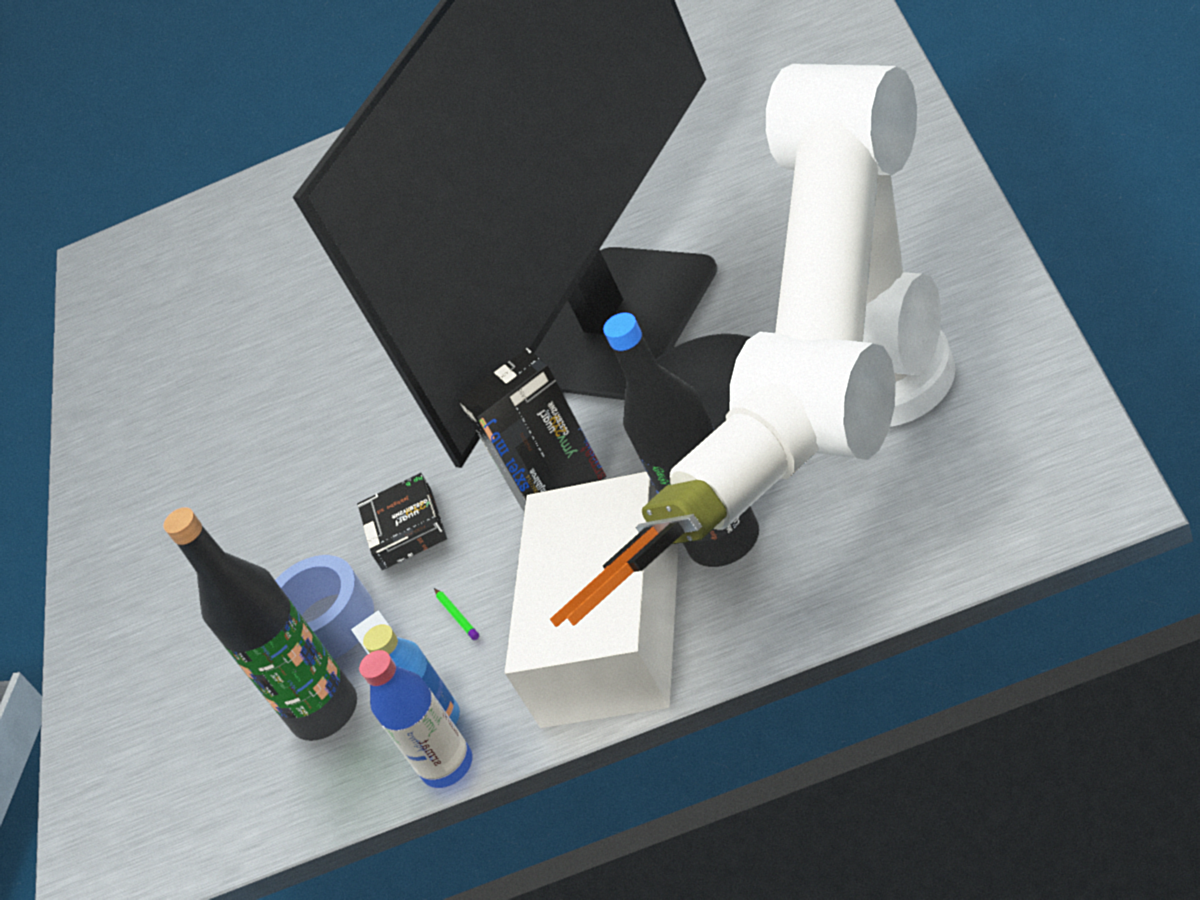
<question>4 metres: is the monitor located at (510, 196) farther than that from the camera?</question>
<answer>no</answer>
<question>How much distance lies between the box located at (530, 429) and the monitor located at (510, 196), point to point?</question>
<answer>0.24 metres</answer>
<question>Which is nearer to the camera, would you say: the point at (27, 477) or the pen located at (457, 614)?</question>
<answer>the pen located at (457, 614)</answer>
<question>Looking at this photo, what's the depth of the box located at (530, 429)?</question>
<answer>2.05 metres</answer>
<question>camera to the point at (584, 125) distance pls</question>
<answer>2.19 metres</answer>
